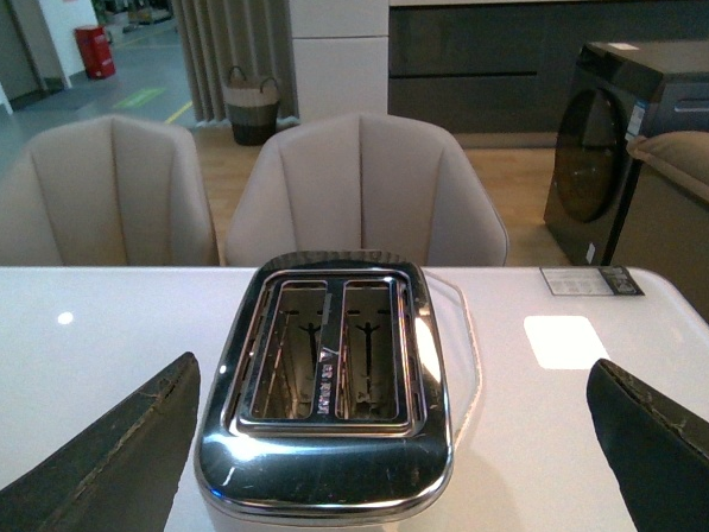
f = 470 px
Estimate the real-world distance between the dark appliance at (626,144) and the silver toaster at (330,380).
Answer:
67.6 inches.
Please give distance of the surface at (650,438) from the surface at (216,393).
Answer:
10.5 inches.
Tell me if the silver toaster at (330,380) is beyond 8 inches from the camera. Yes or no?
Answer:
Yes.
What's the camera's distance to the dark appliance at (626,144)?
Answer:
64.5 inches.
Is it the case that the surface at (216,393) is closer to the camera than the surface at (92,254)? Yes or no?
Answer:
Yes.
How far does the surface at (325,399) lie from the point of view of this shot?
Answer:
11.6 inches.
